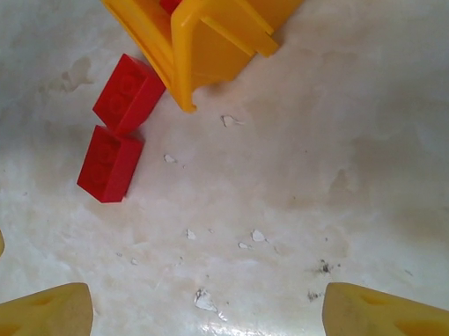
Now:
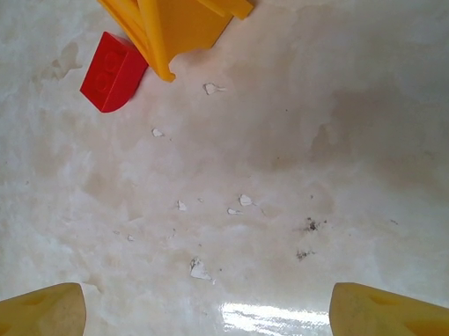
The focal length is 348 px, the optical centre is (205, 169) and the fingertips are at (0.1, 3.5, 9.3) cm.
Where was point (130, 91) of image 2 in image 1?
[144, 114]
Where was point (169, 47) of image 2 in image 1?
[194, 81]
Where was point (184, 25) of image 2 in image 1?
[212, 62]
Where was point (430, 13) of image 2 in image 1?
out of view
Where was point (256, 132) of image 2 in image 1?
[273, 169]
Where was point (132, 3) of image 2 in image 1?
[159, 34]
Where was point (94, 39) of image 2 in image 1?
[109, 56]
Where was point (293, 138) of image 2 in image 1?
[311, 180]
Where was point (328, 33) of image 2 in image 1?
[353, 81]
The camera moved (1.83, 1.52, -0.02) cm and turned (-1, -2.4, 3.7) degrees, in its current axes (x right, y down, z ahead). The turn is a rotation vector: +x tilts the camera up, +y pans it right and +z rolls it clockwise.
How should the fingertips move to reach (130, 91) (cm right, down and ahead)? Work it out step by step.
Match in image 1: (144, 114)
Lens distortion: small
With the camera's turn undone = (144, 114) rotated by (1, 2.4, -3.7) degrees = (155, 112)
Disparity in x = 155 - 130 = 25 px
Pixels from centre = 155 - 205 = -50 px
Depth = (focal length * move right - pixels from centre * move ahead) / disparity = (348 * 1.83 - (-50) * (-0.02)) / 25 = (636.84 - 1) / 25 = 635.84 / 25 = 25.4 cm
Right of the camera = (x - centre x) * depth / focal length = (130 - 205) * 25.4 / 348 = -5.5 cm
Down from the camera = (y - centre y) * depth / focal length = (91 - 169) * 25.4 / 348 = -5.7 cm
Offset = (right, down, depth) - fingertips = (-5.5, -5.7, 25.4) - (0.1, 3.5, 9.3) = (-5.6, -9.2, 16.1) cm
Between the fingers? no
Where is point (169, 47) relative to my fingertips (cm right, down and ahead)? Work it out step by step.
Match in image 1: (194, 81)
Lens distortion: small
With the camera's turn undone = (194, 81) rotated by (1, 2.4, -3.7) degrees = (203, 75)
Disparity in x = 203 - 169 = 34 px
Pixels from centre = 203 - 205 = -2 px
Depth = (focal length * move right - pixels from centre * move ahead) / disparity = (348 * 1.83 - (-2) * (-0.02)) / 34 = (636.84 - 0.04) / 34 = 636.8 / 34 = 18.7 cm
Right of the camera = (x - centre x) * depth / focal length = (169 - 205) * 18.7 / 348 = -1.9 cm
Down from the camera = (y - centre y) * depth / focal length = (47 - 169) * 18.7 / 348 = -6.6 cm
Offset = (right, down, depth) - fingertips = (-1.9, -6.6, 18.7) - (0.1, 3.5, 9.3) = (-2.0, -10.1, 9.4) cm
Between the fingers? no
